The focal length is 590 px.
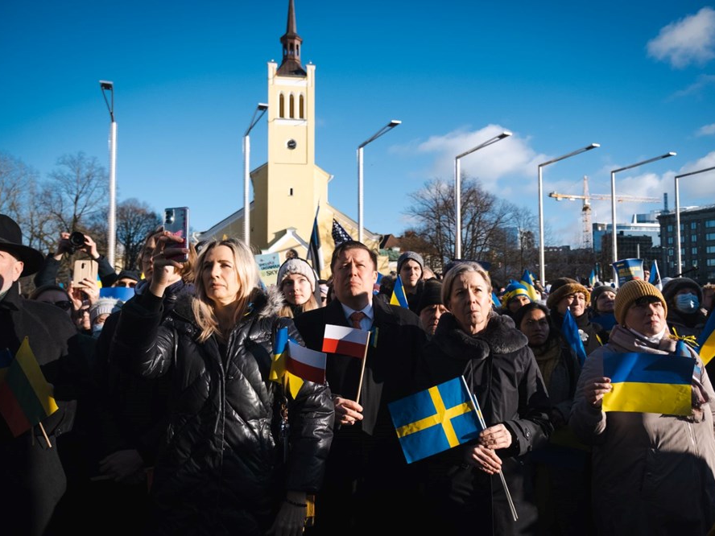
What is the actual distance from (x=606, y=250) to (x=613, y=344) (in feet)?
219

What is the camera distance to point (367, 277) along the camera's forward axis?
14.1ft

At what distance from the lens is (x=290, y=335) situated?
11.1 feet

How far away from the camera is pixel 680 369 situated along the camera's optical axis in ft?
11.2

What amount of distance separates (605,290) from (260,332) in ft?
17.4

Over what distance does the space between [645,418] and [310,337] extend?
87.3 inches

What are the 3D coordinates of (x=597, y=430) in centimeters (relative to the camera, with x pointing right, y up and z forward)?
(146, -99, 357)

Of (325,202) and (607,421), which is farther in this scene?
(325,202)

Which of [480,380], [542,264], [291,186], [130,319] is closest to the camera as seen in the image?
[130,319]

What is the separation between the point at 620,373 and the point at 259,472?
2149mm

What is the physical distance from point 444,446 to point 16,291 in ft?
8.90

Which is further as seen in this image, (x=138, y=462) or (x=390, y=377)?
(x=390, y=377)

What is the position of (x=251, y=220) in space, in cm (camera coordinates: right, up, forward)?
(-1124, 509, 6312)

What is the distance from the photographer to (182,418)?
300 cm

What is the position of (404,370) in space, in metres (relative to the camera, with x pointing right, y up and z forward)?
(0.32, -0.71, 4.07)

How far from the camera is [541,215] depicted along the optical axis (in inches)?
1029

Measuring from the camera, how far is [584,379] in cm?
377

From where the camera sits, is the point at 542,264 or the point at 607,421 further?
the point at 542,264

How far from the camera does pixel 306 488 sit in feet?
9.87

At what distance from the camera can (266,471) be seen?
120 inches

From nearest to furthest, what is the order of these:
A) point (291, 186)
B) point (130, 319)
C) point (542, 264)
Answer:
point (130, 319) → point (542, 264) → point (291, 186)

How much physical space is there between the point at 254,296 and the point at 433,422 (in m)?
1.28

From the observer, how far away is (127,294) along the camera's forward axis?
5850 mm
